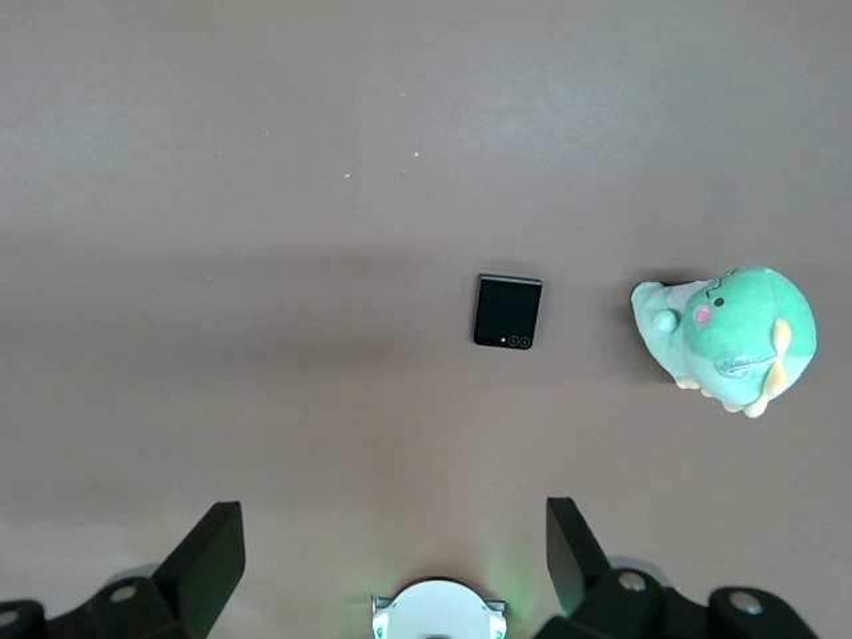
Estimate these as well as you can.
The breadth of the plush dinosaur at (x=732, y=336) is about 15.3 centimetres.
The depth of the plush dinosaur at (x=732, y=336) is 43.6 centimetres.
